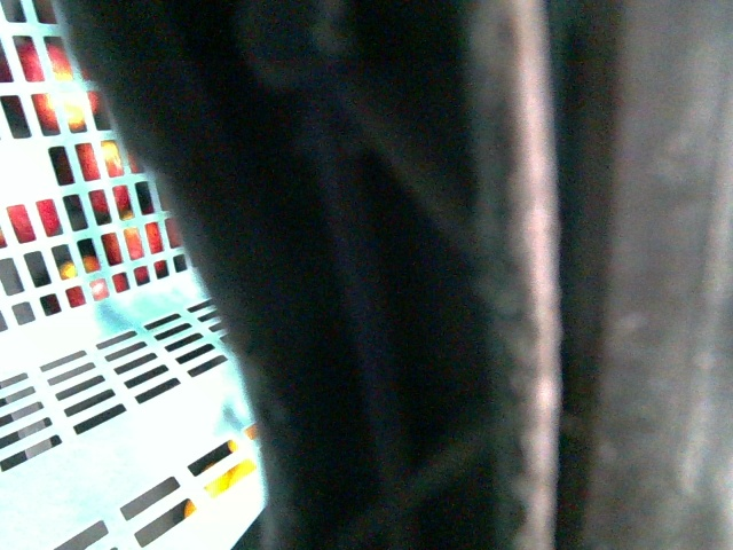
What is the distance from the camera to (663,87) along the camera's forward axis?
61mm

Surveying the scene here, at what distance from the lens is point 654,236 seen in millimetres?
70

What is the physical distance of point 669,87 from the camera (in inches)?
2.42
